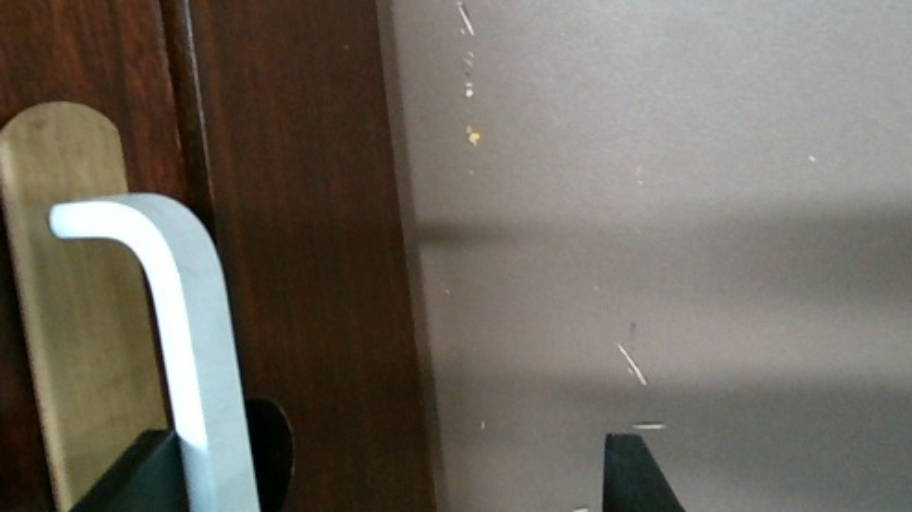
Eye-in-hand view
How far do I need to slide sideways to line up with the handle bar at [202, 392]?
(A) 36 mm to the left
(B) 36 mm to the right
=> (A)
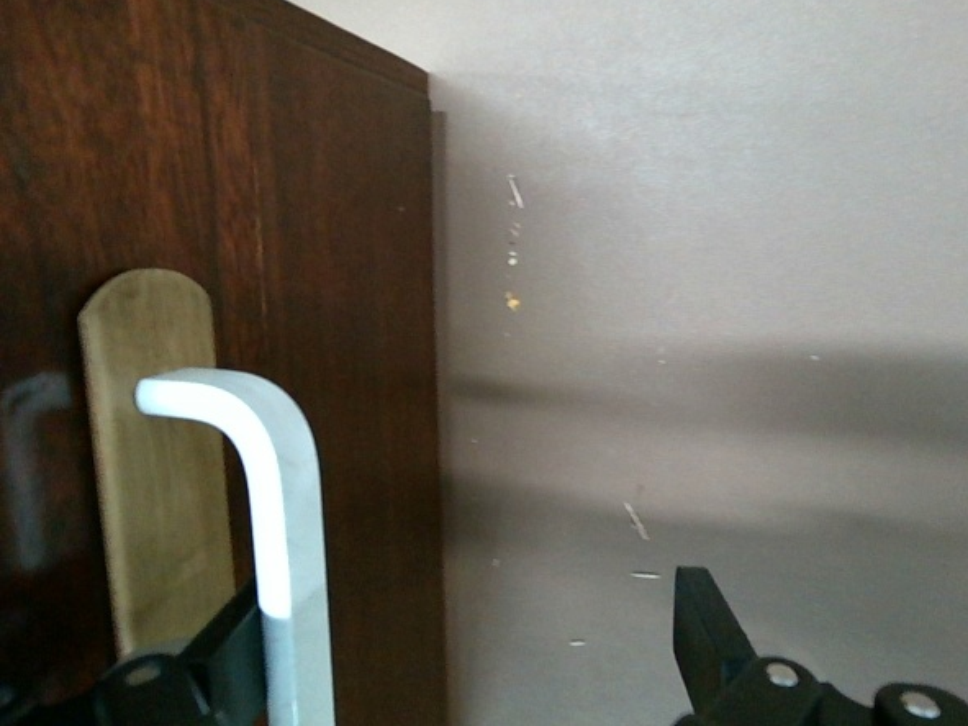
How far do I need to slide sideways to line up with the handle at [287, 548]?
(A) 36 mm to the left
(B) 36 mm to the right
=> (A)
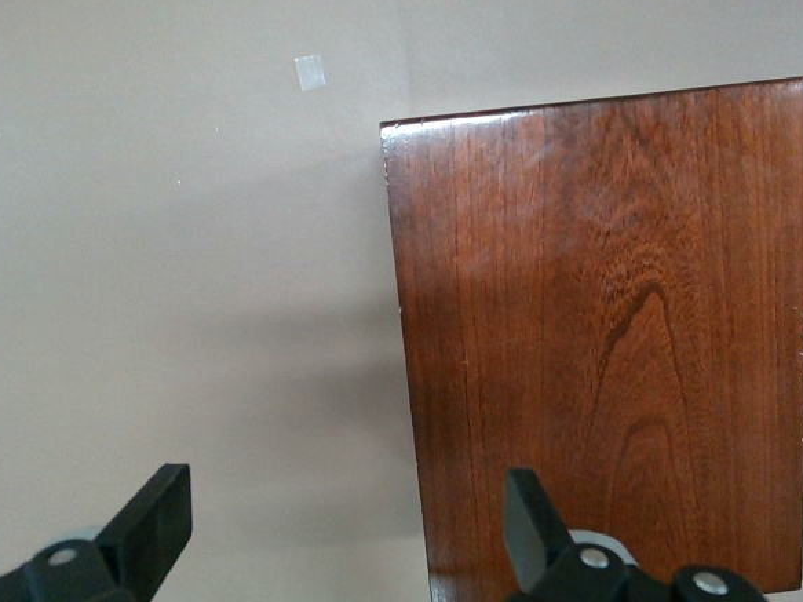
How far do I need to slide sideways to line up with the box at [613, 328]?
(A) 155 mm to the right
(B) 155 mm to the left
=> (A)
